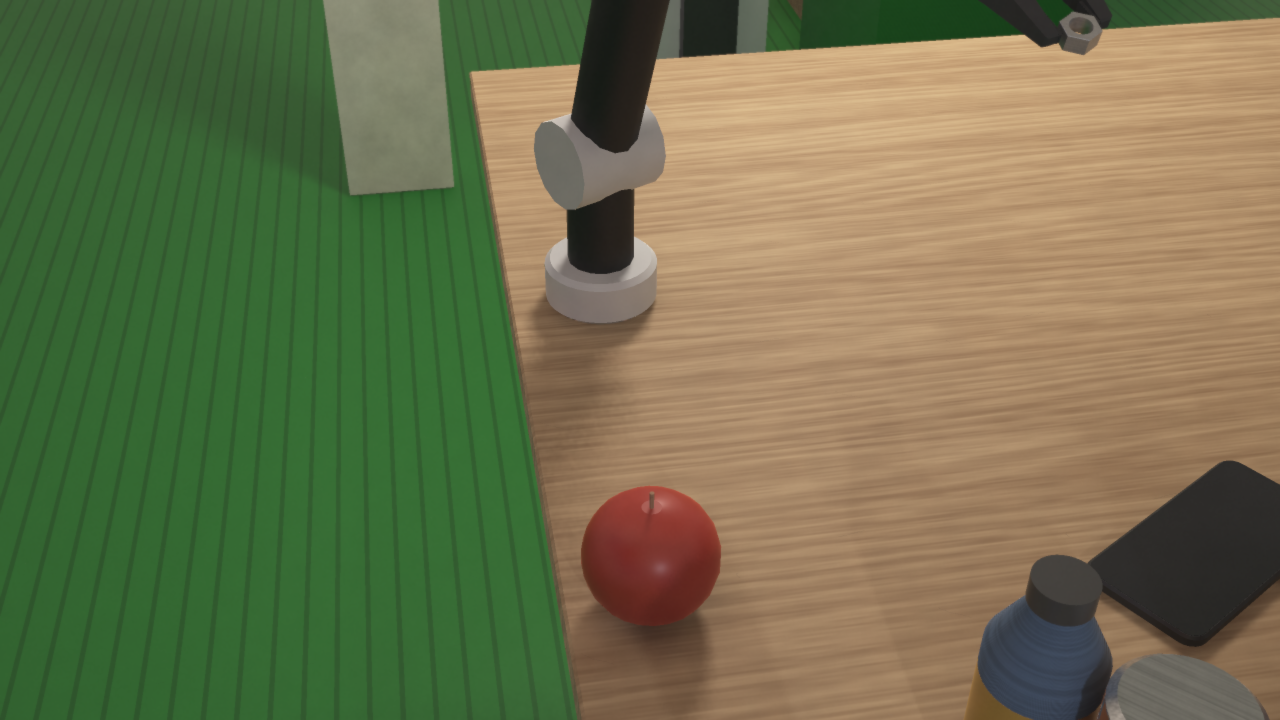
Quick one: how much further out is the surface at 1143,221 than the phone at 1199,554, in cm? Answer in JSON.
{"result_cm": 32.5}

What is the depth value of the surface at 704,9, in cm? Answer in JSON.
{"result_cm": 287.2}

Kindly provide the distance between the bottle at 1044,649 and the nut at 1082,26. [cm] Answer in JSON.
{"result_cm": 27.0}

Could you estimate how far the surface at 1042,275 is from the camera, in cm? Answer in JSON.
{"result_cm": 104.7}

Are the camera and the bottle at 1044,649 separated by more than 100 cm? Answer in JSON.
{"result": false}

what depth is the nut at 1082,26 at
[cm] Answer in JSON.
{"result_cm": 58.6}

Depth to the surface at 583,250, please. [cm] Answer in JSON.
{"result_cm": 97.2}

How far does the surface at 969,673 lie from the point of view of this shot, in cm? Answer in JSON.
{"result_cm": 72.7}

